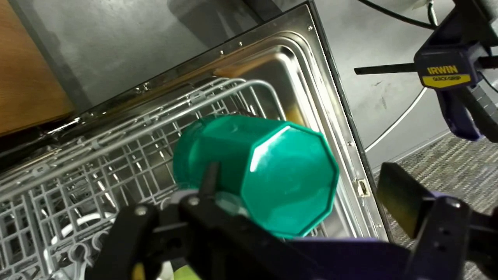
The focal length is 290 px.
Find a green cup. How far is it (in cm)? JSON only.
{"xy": [279, 168], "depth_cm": 15.3}
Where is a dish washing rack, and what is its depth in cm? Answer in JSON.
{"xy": [104, 173], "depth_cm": 24.1}
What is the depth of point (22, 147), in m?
0.541
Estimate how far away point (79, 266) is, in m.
0.224
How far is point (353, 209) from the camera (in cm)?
46.2
